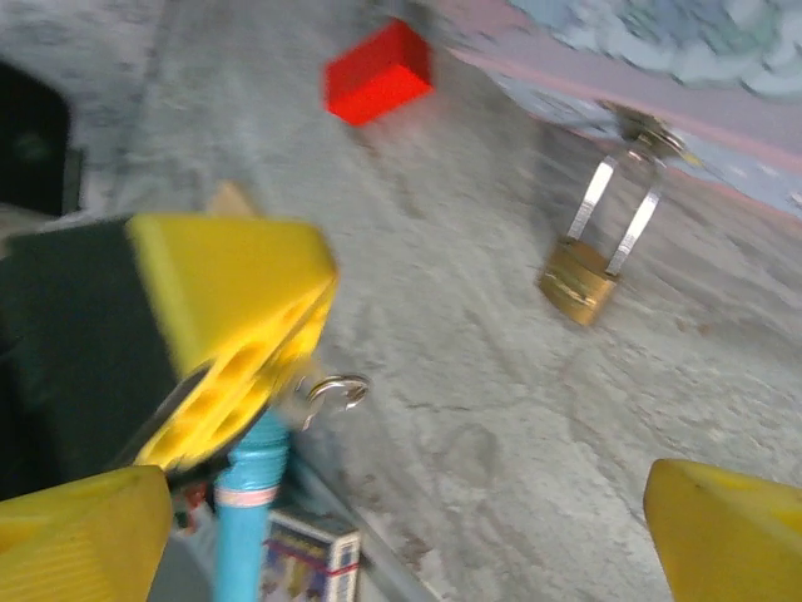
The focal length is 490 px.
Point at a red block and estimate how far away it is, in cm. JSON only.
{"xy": [385, 72], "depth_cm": 25.9}
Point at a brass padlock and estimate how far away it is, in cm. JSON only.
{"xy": [578, 279], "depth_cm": 19.3}
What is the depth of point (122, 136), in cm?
56.0
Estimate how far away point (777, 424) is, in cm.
16.5
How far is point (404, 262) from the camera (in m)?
0.275
